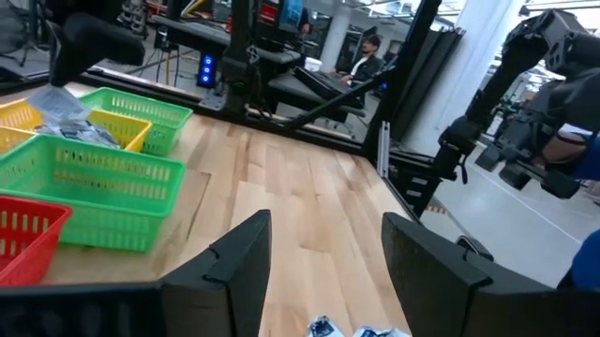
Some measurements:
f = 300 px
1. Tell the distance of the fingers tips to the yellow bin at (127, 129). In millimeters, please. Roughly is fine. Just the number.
423
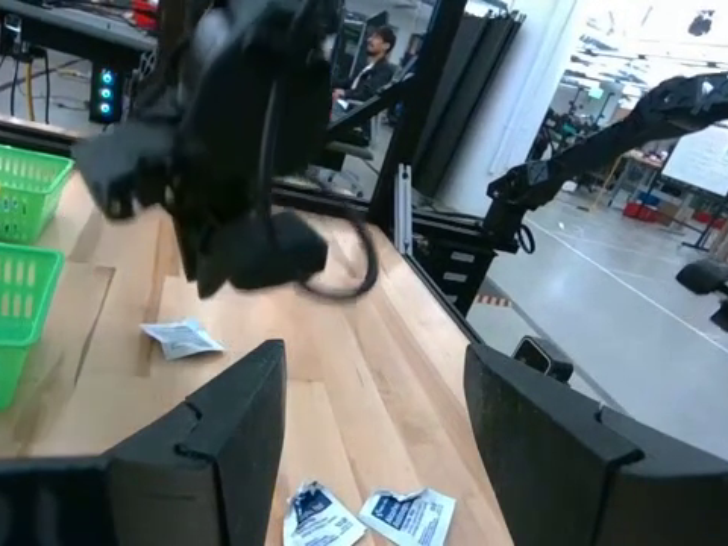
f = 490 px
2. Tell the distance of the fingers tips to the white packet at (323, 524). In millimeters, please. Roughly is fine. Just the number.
202
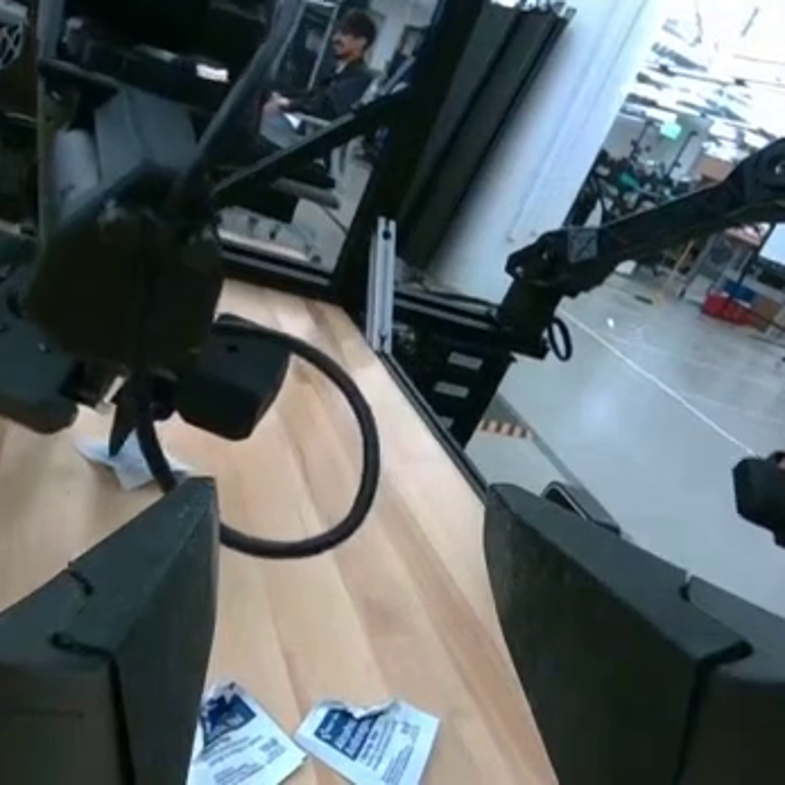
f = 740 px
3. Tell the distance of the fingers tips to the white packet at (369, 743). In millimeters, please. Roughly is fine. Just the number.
223
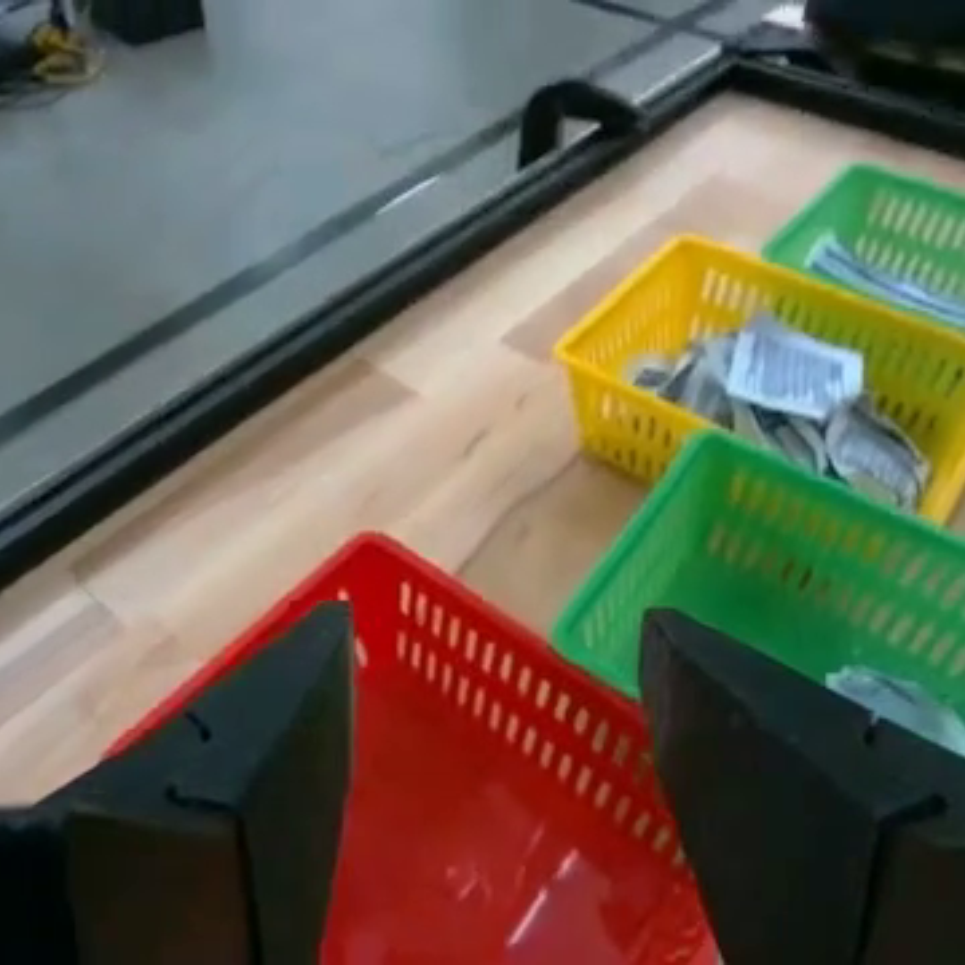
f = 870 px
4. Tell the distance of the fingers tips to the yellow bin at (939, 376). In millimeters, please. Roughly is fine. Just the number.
331
